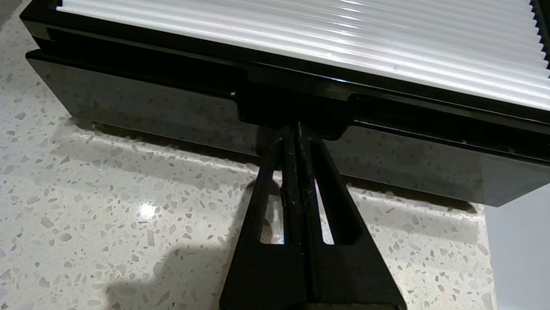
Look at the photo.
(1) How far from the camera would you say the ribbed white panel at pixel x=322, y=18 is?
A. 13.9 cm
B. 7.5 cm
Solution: A. 13.9 cm
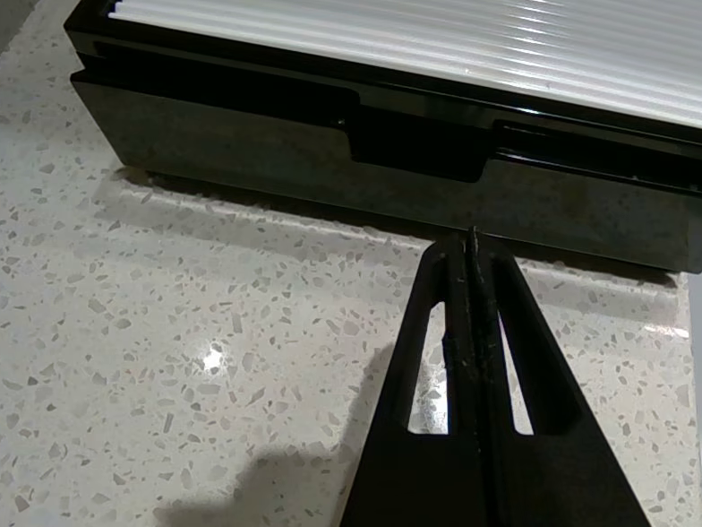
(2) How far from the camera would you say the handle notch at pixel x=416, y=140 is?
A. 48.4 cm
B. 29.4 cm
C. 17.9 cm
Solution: C. 17.9 cm
